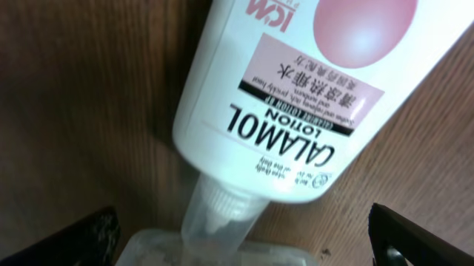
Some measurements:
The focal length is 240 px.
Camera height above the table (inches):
3.6
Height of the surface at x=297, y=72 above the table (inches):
1.2
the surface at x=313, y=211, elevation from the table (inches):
0.0
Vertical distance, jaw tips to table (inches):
1.1
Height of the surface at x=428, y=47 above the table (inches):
1.0
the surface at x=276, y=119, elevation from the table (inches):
1.3
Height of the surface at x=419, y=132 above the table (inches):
0.0
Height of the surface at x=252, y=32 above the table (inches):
1.1
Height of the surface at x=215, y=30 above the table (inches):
0.9
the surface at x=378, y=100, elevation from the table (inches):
1.1
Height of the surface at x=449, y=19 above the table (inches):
1.0
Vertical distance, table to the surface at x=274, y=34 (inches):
1.1
